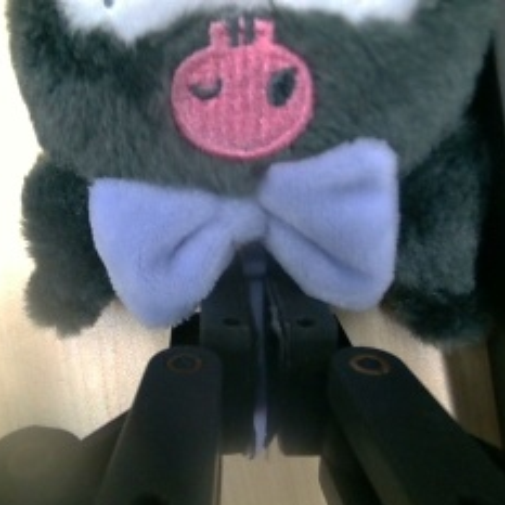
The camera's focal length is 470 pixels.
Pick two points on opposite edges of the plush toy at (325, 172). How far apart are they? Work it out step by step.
True span ≈ 8.8 cm
Endpoints: (31, 172), (486, 172)
Apparent span = 486 − 31 = 455 px
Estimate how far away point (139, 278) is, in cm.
8.2
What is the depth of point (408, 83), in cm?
7.6
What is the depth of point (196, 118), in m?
0.081
